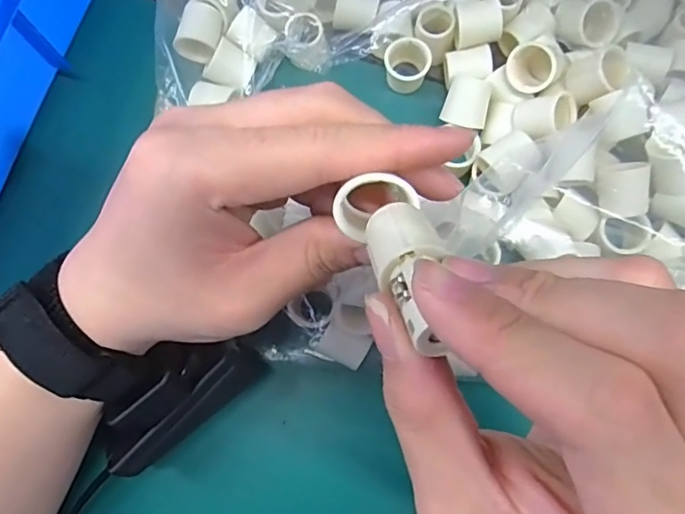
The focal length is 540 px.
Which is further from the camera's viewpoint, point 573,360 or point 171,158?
point 171,158

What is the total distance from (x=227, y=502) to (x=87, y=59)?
25.6cm

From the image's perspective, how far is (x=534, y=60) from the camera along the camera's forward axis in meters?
0.280

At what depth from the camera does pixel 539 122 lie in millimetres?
259

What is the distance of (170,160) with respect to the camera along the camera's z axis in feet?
0.494

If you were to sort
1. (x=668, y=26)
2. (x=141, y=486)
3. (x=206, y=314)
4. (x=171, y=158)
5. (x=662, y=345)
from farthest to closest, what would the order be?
(x=668, y=26), (x=141, y=486), (x=206, y=314), (x=171, y=158), (x=662, y=345)

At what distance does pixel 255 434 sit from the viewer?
0.868ft

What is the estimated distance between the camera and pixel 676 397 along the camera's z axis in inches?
4.07

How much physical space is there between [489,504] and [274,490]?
159 millimetres

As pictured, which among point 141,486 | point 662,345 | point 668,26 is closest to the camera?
point 662,345

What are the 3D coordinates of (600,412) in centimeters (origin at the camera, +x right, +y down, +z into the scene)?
(4.7, 2.8, 9.7)

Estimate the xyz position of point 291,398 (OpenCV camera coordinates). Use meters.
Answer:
(-0.026, 0.070, 0.268)

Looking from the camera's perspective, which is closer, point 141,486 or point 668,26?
point 141,486

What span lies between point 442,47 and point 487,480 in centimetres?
23.1

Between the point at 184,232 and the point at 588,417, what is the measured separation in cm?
11.6

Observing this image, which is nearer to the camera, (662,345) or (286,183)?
(662,345)

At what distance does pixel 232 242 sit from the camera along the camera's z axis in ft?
0.560

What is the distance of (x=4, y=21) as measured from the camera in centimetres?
23.8

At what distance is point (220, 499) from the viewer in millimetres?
265

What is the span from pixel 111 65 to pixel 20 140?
6.9 centimetres

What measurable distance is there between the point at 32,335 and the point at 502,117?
0.753 ft

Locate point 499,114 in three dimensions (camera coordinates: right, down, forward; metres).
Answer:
(0.080, -0.072, 0.273)

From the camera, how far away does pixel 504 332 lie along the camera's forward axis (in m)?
0.107
